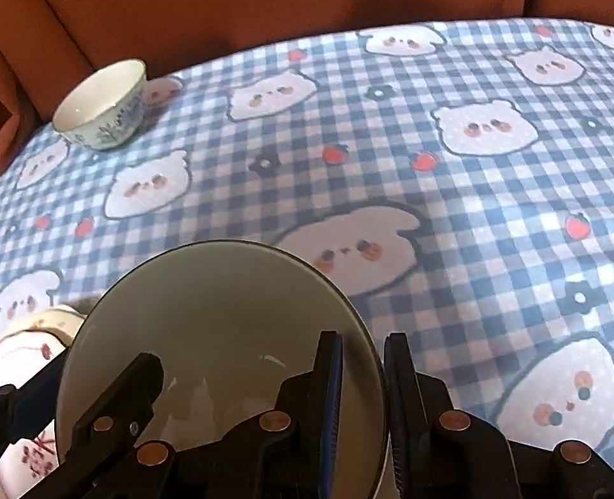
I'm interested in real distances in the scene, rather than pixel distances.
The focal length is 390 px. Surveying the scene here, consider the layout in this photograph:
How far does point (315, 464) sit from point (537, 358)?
0.685 feet

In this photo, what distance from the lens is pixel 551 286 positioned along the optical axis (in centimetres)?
23.7

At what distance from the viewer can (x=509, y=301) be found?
24.0 centimetres

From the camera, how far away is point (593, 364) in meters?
0.202

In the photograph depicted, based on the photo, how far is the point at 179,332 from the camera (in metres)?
0.152

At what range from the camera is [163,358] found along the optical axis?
15.1cm

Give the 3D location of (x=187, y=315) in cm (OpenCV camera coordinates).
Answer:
(-4.9, 2.6, 15.2)

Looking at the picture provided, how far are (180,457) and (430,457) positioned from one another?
0.051 metres

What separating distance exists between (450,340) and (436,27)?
0.397 m

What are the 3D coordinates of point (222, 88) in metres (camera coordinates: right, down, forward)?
(-0.105, -0.190, 0.434)

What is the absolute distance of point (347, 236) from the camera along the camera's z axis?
0.292 metres

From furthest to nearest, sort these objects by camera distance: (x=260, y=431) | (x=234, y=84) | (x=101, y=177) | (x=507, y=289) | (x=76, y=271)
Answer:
1. (x=234, y=84)
2. (x=101, y=177)
3. (x=76, y=271)
4. (x=507, y=289)
5. (x=260, y=431)

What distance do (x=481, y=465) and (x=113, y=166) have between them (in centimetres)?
44.0

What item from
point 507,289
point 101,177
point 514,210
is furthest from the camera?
point 101,177

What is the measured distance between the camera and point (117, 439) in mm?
89

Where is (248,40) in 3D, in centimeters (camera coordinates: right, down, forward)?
(-8.3, -27.1, 45.9)

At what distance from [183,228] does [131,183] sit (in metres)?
0.102

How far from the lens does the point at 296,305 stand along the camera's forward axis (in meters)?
0.135

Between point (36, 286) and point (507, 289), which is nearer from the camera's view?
point (507, 289)

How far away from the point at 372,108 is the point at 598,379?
31.0 cm

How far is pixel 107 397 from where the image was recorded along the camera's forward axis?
10.8 centimetres

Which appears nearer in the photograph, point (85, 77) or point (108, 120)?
point (108, 120)

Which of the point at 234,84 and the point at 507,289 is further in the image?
the point at 234,84
